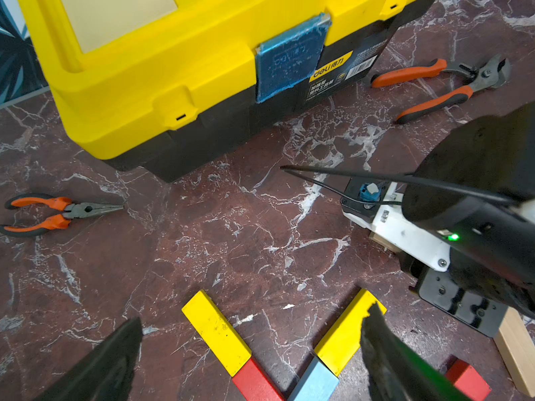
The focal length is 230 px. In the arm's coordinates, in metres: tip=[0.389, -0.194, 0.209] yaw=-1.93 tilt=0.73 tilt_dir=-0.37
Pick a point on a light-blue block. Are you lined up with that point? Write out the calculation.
Light-blue block: at (318, 383)
Going straight down, the gripper lands at: (249, 285)
Error right in the image ≈ 0.075 m
Error up in the image ≈ -0.094 m
Image right, in the arm's axes = (cos(yaw), sin(yaw)) = (cos(-1.93), sin(-1.93)) = (-0.352, -0.936)
Image up, in the arm's axes = (-sin(yaw), cos(yaw)) = (0.936, -0.352)
Move = error right × image right + error up × image up = 0.075 × (-0.352, -0.936) + (-0.094) × (0.936, -0.352) = (-0.114, -0.037) m
New position = tip + move = (0.389, -0.194) + (-0.114, -0.037) = (0.275, -0.231) m
Distance to move = √((-0.114)² + (-0.037)²) = 0.120 m
Lined up (within 0.02 m)? 0.120 ≥ 0.02, so no
